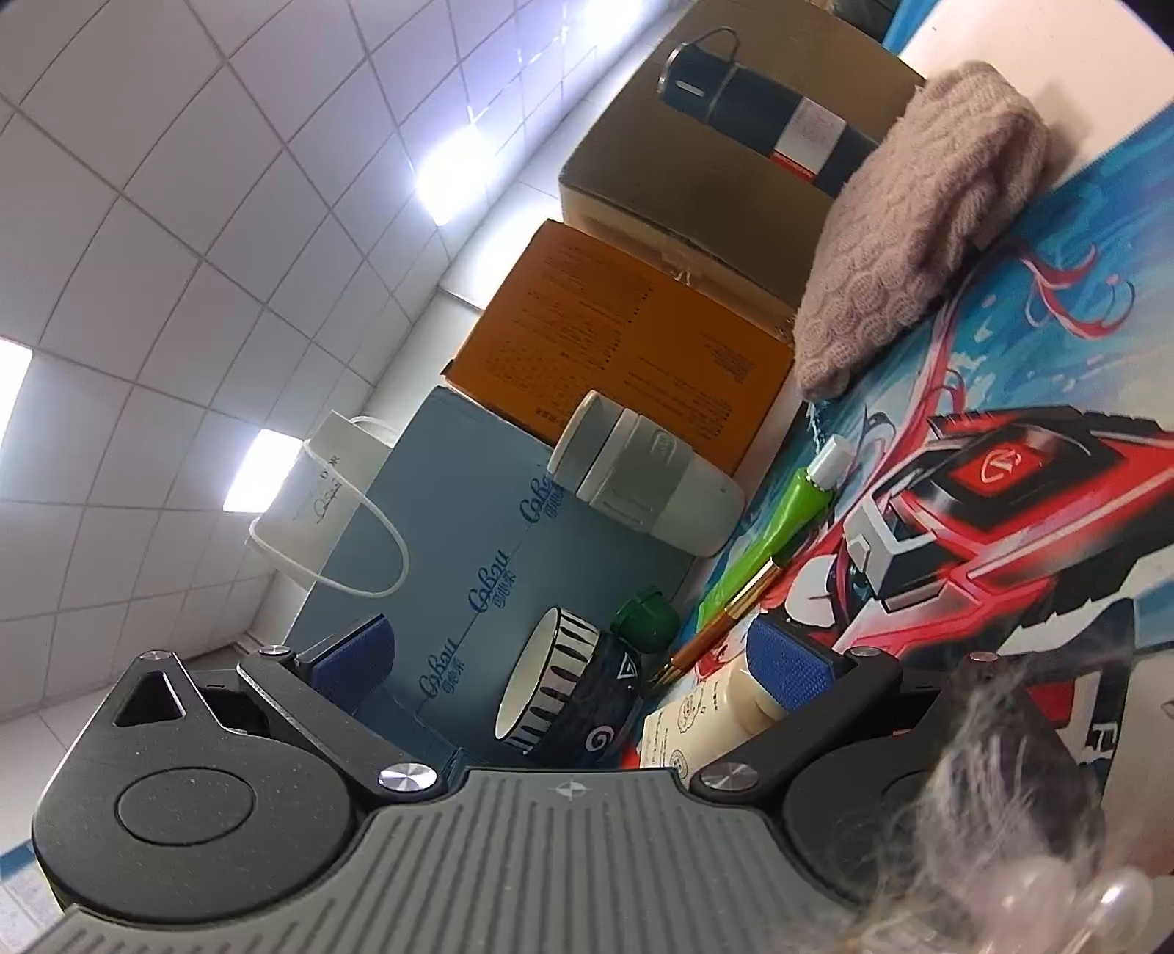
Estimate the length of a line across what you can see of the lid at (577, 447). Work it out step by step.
Physical size ≈ 7.6 cm
Edge pixels: (557, 483), (606, 397)
Size in pixels = √((606 − 557)² + (483 − 397)²) = 99 px
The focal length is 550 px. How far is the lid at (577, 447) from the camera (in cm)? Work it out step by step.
Distance from the camera = focal length × physical size ÷ size in pixels = 550 × 7.6 ÷ 99 = 42.2 cm
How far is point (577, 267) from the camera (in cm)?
51.4
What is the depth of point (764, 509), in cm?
36.4
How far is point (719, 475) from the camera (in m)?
0.418
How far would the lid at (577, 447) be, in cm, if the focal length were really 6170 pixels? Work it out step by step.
Distance from the camera = focal length × physical size ÷ size in pixels = 6170 × 7.6 ÷ 99 = 473.7 cm
